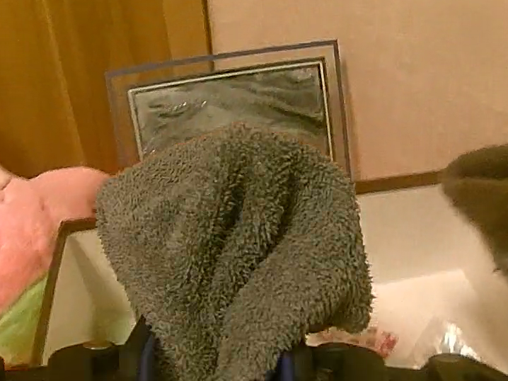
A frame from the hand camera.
1. How wide is the grey towel at column 229, row 236, for grasping purposes?
1) 27 millimetres 2) 59 millimetres 3) 13 millimetres
2) 59 millimetres
